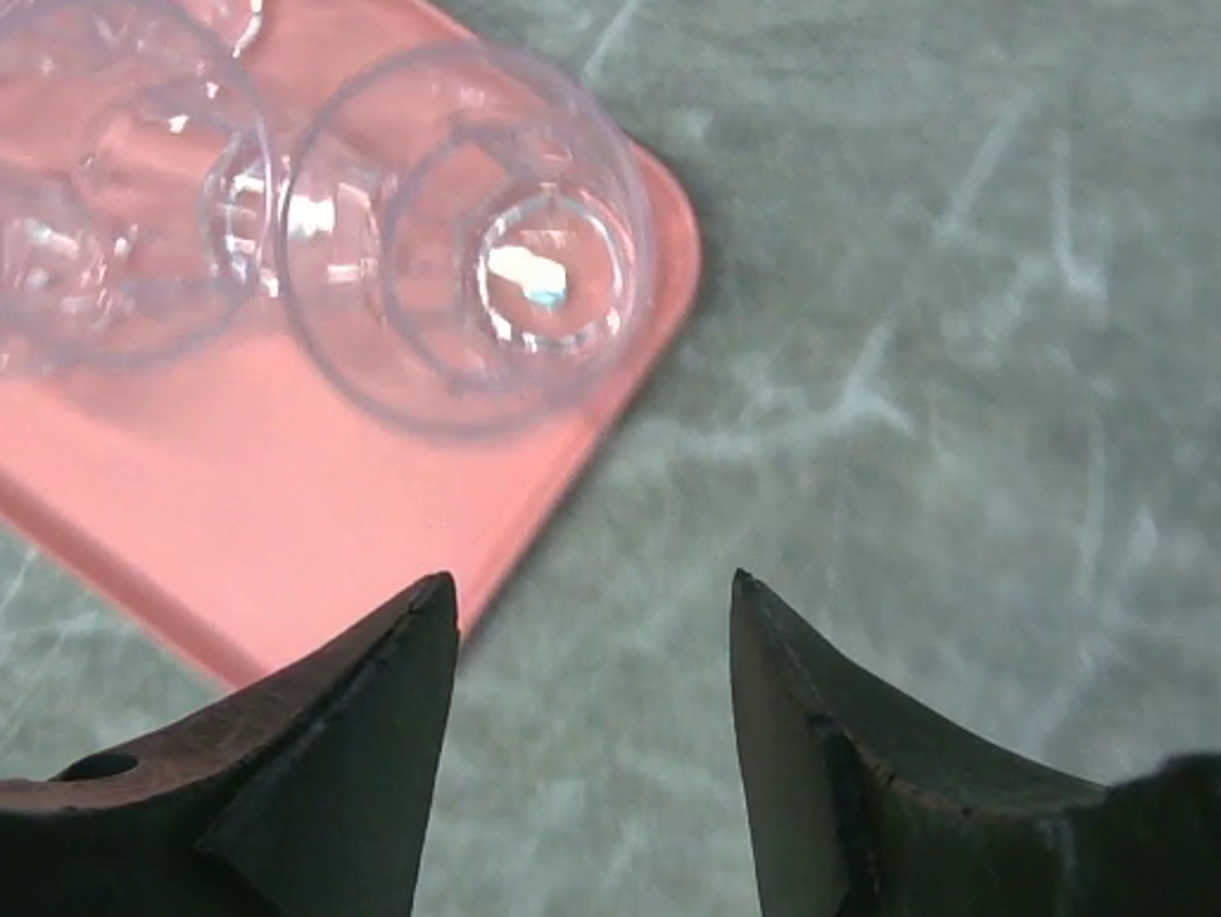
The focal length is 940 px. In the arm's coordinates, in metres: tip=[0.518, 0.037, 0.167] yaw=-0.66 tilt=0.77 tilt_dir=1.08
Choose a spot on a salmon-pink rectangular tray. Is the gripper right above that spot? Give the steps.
Salmon-pink rectangular tray: pixel (248, 511)
Going straight down, the gripper lands at: (682, 487)
Gap right in the image ≈ -0.145 m
Gap up in the image ≈ -0.011 m
Image right, in the arm's axes = (cos(yaw), sin(yaw)) = (cos(-0.66), sin(-0.66)) = (0.790, -0.613)
Image up, in the arm's axes = (-sin(yaw), cos(yaw)) = (0.613, 0.790)
Move = gap right * image right + gap up * image up = -0.145 * (0.790, -0.613) + (-0.011) * (0.613, 0.790) = (-0.121, 0.080) m
Goal = tip + move = (0.518, 0.037) + (-0.121, 0.080) = (0.397, 0.117) m
Length of the move = sqrt((-0.121)^2 + 0.080^2) = 0.145 m
Lined up (within 0.02 m)? 0.145 >= 0.02, so no
